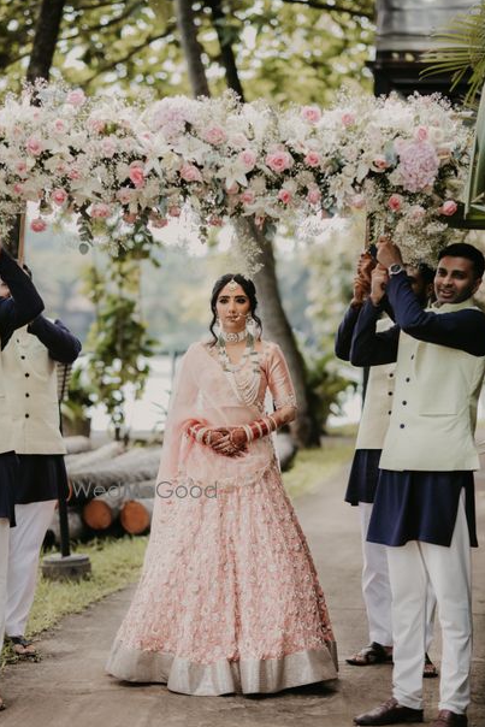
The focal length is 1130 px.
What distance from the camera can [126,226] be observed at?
18.0 feet

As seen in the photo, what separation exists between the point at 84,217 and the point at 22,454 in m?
1.59

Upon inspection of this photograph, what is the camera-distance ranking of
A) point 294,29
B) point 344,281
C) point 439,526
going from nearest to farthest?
point 439,526 < point 294,29 < point 344,281

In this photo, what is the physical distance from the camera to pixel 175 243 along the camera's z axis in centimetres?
552

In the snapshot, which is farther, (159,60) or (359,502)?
(159,60)

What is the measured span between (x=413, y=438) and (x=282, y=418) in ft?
3.43

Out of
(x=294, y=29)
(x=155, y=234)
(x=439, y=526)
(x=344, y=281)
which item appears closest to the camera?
(x=439, y=526)

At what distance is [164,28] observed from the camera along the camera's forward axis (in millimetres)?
14247

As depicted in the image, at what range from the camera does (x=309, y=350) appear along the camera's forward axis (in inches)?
857

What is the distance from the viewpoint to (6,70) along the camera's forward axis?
12.5 m

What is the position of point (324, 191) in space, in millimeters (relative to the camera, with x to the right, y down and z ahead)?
(390, -816, 5347)

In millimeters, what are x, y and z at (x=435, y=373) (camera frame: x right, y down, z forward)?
(854, 45, 4990)

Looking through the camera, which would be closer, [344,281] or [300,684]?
[300,684]

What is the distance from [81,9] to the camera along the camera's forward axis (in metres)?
12.2

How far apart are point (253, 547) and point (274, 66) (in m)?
10.9

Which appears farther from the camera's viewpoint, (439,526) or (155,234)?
(155,234)

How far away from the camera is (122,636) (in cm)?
560

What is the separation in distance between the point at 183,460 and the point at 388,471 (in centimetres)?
123

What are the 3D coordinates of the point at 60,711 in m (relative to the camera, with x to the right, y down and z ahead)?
(-0.82, 1.57, 5.08)

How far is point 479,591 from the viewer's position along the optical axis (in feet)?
25.3

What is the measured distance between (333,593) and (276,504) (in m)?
2.20

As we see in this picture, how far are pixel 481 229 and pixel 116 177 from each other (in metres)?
1.73

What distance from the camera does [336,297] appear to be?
1045 inches
